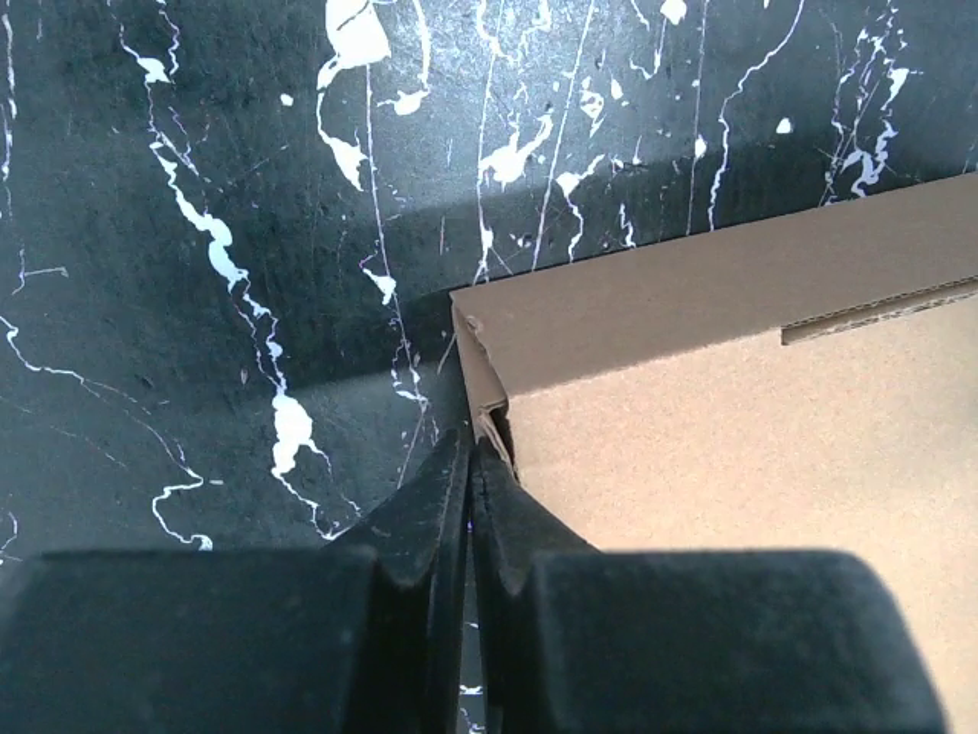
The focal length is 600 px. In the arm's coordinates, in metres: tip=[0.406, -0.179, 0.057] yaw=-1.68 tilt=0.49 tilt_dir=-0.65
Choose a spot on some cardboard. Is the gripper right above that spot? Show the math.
Cardboard: at (761, 383)
Going straight down, the gripper lands at: (439, 380)
Error right in the picture ≈ 0.061 m
Error up in the picture ≈ 0.022 m
Picture right, in the arm's axes = (cos(yaw), sin(yaw)) = (cos(-1.68), sin(-1.68)) = (-0.109, -0.994)
Picture up, in the arm's axes = (-sin(yaw), cos(yaw)) = (0.994, -0.109)
Move = error right · picture right + error up · picture up = 0.061 · (-0.109, -0.994) + 0.022 · (0.994, -0.109) = (0.015, -0.063) m
Target = tip + move = (0.406, -0.179) + (0.015, -0.063) = (0.421, -0.242) m
Length of the move = √(0.015² + (-0.063)²) = 0.065 m
Lined up (within 0.02 m)? 0.065 ≥ 0.02, so no
